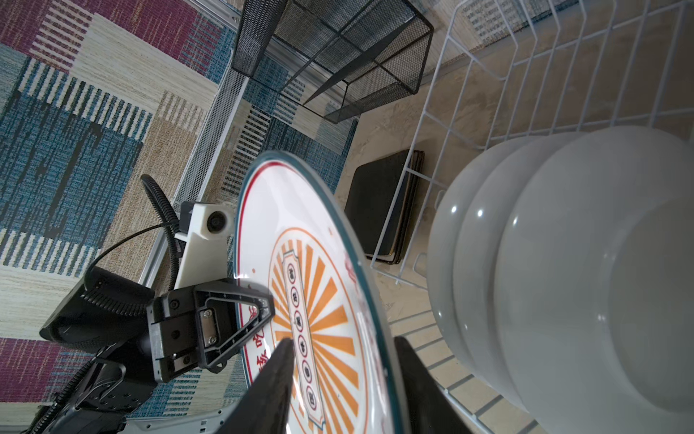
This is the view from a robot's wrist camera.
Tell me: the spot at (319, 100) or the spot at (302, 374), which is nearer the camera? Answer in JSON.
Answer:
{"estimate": "spot at (302, 374)"}
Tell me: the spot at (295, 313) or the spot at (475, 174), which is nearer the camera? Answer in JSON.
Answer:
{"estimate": "spot at (295, 313)"}
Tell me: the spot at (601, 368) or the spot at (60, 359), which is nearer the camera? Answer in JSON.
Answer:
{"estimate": "spot at (601, 368)"}
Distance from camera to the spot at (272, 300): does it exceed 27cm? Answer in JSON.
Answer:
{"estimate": false}
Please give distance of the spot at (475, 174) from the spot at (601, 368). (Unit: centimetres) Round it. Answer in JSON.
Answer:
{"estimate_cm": 12}
